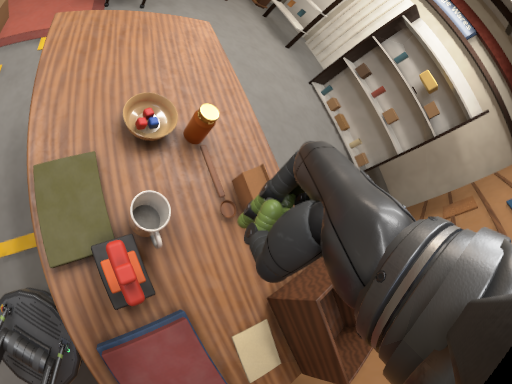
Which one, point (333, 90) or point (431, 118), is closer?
point (431, 118)

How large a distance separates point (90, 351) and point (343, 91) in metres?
4.040

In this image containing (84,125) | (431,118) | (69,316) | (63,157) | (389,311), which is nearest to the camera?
(389,311)

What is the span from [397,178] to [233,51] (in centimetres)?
371.0

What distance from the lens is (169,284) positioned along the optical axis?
18.84 inches

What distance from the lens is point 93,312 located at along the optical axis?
34.3 centimetres

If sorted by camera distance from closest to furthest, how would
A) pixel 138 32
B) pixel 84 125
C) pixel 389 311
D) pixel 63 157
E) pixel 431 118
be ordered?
pixel 389 311 < pixel 63 157 < pixel 84 125 < pixel 138 32 < pixel 431 118

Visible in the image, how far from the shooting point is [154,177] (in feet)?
1.796

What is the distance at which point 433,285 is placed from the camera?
0.041 m

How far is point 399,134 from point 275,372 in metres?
3.381

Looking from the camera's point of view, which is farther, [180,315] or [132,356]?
[180,315]

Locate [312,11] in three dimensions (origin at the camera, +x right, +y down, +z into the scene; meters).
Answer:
(1.332, -4.255, 3.789)

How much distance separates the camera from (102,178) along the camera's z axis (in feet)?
1.504

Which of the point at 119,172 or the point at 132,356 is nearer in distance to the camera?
the point at 132,356

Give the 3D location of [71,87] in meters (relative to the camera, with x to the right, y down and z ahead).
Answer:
(-0.567, -0.321, 0.446)

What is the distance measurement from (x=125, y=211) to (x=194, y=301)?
287 millimetres

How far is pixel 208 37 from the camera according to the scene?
2.925ft

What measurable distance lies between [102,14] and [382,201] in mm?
1176

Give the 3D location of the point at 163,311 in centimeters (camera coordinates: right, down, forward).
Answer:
(-22.5, 29.1, 44.4)

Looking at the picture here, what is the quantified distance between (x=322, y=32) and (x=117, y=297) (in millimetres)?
5419

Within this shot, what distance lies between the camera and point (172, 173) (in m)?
0.583

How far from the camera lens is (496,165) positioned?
2106 mm

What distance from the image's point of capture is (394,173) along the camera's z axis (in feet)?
12.287
